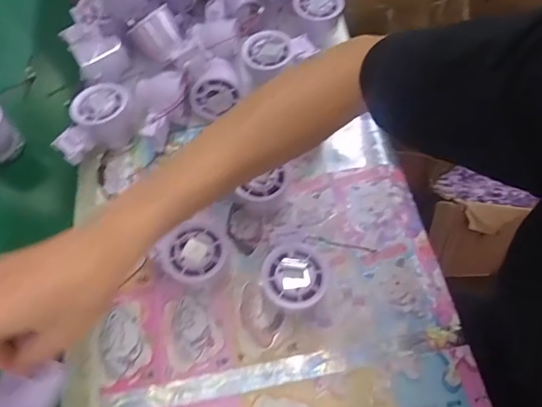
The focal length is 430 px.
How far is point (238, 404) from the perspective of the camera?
37.7cm

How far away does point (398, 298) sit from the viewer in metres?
0.419

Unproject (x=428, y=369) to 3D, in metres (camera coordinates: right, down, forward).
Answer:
(0.142, 0.149, 0.389)

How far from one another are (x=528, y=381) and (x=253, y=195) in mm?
399

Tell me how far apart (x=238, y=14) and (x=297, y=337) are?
1.305ft

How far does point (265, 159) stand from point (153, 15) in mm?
288

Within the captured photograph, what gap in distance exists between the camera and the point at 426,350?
397 millimetres

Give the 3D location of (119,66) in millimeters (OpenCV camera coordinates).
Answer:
(-183, -165, 523)

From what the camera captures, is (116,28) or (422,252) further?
(116,28)

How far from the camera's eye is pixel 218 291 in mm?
426

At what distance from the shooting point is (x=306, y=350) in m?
0.398

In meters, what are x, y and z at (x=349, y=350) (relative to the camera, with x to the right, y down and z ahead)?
(0.073, 0.135, 0.399)

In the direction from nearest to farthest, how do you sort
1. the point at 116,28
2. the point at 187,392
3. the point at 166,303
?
the point at 187,392 < the point at 166,303 < the point at 116,28

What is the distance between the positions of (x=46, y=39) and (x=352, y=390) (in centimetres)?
86.7

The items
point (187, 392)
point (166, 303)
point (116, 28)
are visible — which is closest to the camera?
point (187, 392)

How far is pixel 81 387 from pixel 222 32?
1.357 ft

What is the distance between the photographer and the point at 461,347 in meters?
0.406

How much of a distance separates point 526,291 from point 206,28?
0.501 metres

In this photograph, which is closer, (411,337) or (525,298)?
(411,337)

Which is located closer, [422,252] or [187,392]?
[187,392]

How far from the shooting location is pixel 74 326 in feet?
0.960

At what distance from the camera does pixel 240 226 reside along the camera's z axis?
1.487 ft

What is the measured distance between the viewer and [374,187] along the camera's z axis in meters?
0.471
